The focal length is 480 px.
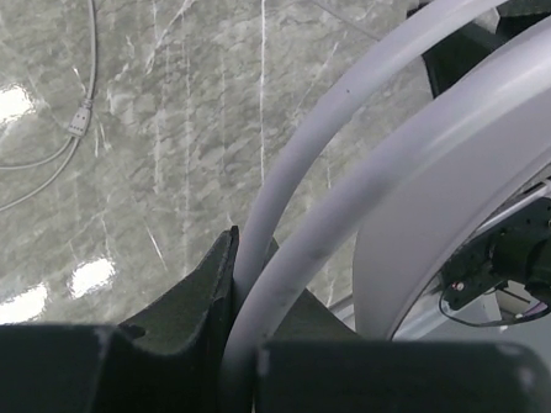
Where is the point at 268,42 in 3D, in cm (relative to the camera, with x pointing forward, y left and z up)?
(47.4, 0.7, 16.4)

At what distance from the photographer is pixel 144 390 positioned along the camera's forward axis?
0.043 metres

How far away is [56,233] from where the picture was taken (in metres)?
0.427

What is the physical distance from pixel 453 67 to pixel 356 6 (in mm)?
335

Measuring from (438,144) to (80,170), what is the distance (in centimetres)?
40.4

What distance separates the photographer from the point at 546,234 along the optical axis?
1.867 ft

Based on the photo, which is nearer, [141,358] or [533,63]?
[141,358]

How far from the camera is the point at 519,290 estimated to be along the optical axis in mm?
624

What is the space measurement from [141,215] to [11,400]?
1.426ft

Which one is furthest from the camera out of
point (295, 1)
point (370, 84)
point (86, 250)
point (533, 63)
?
point (295, 1)

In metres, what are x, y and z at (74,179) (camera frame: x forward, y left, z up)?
(0.426, 0.179, 0.024)

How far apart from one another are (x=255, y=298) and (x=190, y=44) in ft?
1.333

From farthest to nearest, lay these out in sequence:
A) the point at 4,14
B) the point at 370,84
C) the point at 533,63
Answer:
the point at 4,14
the point at 370,84
the point at 533,63

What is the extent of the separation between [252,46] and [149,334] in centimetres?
43.3

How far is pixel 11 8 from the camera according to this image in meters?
0.387

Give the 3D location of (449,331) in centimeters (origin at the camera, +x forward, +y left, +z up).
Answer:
(62.0, -22.1, -15.8)

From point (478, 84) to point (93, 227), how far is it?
415 millimetres

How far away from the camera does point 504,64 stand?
0.245 ft

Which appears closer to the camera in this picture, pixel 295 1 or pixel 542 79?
pixel 542 79

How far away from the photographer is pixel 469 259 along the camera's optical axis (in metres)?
0.597

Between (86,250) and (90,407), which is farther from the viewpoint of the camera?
(86,250)

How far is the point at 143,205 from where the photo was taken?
0.453 metres

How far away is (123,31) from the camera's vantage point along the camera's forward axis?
42.2 cm
